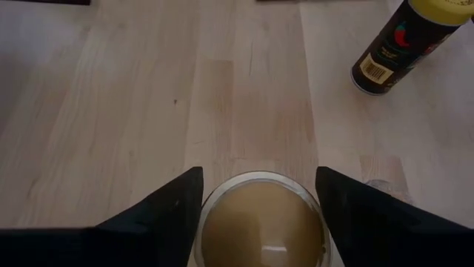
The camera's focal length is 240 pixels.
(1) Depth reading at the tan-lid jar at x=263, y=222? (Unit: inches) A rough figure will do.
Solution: approx. 4 inches
